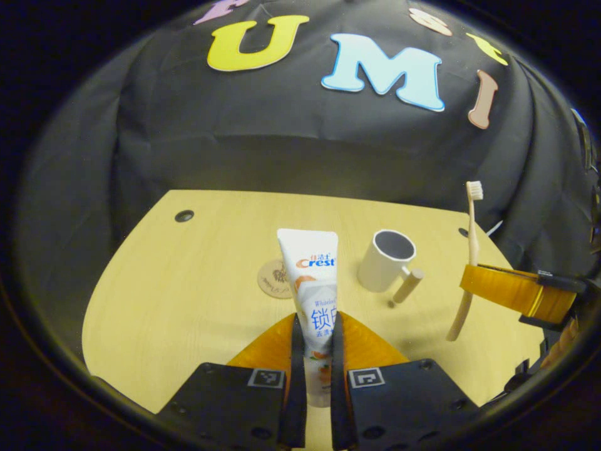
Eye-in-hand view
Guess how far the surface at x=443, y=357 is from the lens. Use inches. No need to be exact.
About 8 in.
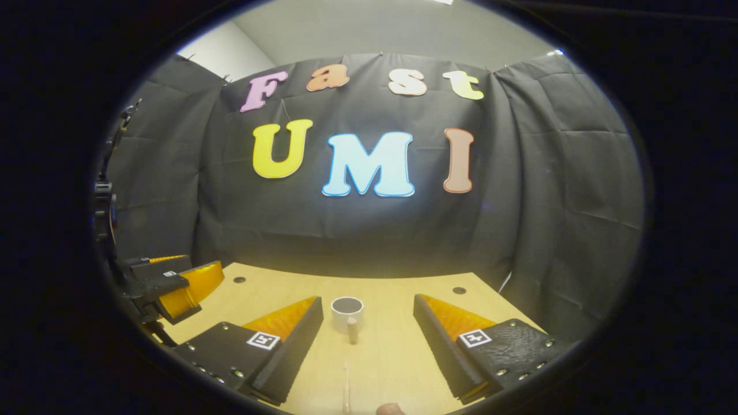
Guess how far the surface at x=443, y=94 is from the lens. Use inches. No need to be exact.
About 28 in.
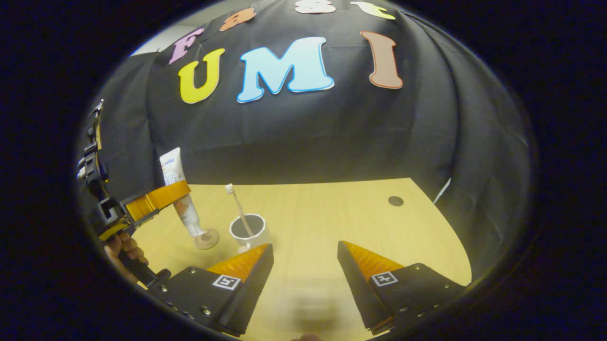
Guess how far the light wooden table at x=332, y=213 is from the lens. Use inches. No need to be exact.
About 17 in.
